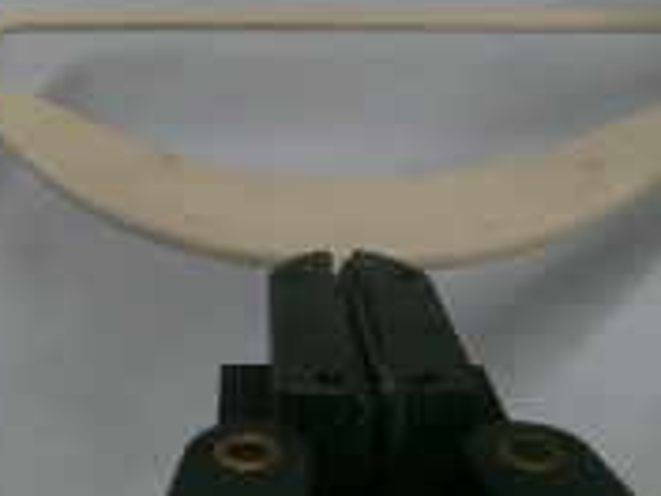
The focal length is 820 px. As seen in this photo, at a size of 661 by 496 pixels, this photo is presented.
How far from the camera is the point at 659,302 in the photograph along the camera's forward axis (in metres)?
0.17

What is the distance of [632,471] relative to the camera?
153 mm

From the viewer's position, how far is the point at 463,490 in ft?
0.23

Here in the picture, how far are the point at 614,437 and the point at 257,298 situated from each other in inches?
2.85

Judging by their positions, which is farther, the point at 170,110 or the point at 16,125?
the point at 170,110

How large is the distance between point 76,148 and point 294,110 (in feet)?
0.22

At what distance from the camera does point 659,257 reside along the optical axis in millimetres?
170

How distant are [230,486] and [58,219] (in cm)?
12.3

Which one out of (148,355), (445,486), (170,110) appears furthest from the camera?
(170,110)

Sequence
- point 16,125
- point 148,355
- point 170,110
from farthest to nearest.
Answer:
point 170,110 → point 148,355 → point 16,125

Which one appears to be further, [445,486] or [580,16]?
[580,16]

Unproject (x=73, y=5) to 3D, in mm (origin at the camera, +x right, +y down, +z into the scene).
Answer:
(-63, -59, 196)

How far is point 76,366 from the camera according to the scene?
0.16 meters

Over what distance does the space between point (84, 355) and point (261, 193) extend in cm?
6.8

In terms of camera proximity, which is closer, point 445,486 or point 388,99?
point 445,486

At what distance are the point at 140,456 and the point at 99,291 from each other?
3.6cm

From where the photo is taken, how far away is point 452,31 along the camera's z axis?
0.19 metres

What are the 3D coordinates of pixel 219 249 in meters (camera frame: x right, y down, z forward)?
(-0.015, 0.000, 0.110)

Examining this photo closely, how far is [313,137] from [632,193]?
0.08m

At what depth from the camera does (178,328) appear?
0.16m

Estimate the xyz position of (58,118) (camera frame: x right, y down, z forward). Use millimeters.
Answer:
(-45, -21, 131)

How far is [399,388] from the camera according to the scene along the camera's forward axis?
2.93 inches

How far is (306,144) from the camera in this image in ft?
0.59
